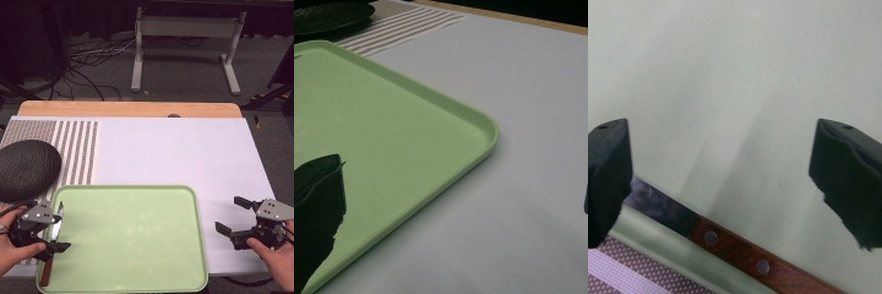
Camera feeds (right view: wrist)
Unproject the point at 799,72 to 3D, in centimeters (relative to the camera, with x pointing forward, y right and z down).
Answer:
(16.7, 3.8, -4.5)

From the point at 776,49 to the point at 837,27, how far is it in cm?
4.5

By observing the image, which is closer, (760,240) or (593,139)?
(593,139)

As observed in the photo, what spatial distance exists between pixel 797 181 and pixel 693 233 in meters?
0.062

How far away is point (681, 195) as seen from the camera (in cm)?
13.7

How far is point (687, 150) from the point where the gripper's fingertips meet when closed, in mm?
41

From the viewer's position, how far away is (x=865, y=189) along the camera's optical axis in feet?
0.275

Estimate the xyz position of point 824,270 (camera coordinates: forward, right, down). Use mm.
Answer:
(140, 45, 63)

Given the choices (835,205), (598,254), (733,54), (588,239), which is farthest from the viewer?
(733,54)

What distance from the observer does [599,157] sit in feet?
0.240

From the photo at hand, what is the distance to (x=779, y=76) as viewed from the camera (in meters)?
0.164

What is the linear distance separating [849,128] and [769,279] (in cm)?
8.3

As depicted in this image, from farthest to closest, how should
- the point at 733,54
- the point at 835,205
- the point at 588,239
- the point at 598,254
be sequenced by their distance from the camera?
the point at 733,54 > the point at 598,254 > the point at 835,205 > the point at 588,239

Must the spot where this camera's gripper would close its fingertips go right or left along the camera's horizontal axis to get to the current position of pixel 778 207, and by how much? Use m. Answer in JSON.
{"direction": "right", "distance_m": 0.031}

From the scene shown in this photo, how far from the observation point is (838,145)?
0.310ft

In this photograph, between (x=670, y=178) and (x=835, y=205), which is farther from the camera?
(x=670, y=178)

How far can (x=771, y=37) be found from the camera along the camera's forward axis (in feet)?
0.559

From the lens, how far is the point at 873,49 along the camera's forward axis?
179mm

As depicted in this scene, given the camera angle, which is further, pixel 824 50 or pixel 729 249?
pixel 824 50

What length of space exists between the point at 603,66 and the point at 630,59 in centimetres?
1.6

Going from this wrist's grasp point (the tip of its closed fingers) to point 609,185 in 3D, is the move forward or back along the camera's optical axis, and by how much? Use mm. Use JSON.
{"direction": "back", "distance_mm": 31}

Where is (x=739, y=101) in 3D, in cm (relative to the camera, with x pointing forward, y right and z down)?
(15.6, 0.2, -2.7)

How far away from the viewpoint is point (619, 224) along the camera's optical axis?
127 mm

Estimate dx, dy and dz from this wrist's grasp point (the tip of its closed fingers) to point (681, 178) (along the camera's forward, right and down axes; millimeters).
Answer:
(32, -20, 21)

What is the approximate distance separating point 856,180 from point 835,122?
0.026m

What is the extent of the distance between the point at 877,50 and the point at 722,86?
0.103 metres

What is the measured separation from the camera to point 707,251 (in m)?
0.131
